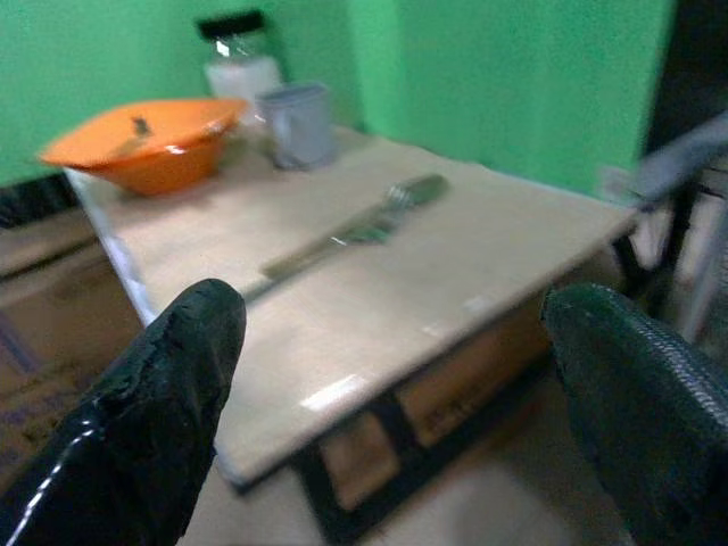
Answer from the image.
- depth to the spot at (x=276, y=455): 22 centimeters
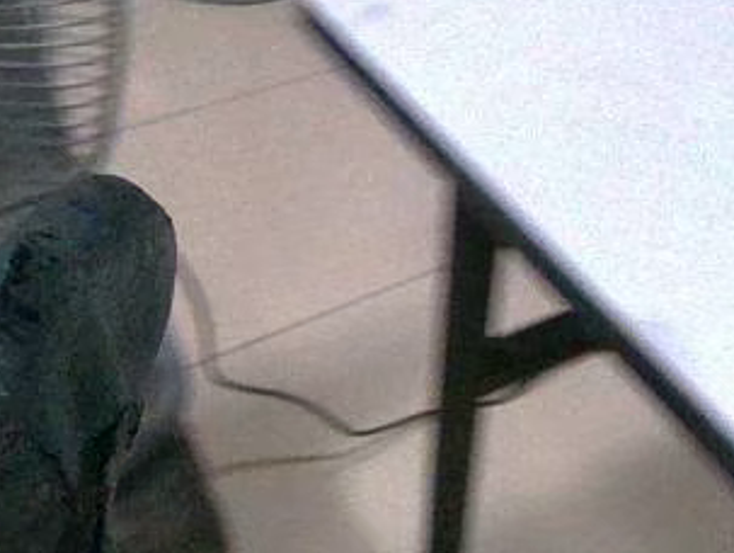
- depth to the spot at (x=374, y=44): 40 centimeters
